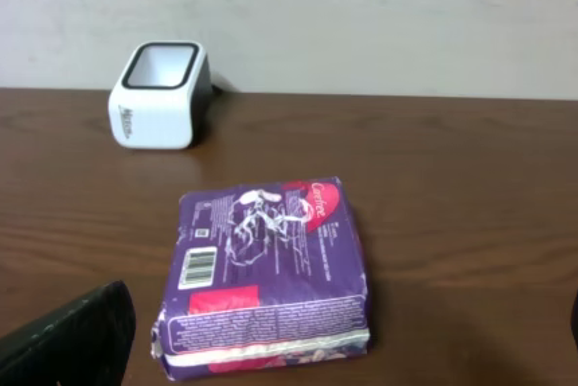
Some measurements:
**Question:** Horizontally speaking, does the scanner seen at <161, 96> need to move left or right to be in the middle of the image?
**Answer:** Right

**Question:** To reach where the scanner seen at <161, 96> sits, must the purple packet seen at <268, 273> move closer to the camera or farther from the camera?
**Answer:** Farther

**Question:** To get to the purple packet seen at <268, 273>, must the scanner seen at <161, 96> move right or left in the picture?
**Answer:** Right

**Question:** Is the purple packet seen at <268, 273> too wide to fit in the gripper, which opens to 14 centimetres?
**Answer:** No

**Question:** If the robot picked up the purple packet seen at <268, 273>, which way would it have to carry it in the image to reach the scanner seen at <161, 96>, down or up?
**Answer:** Up

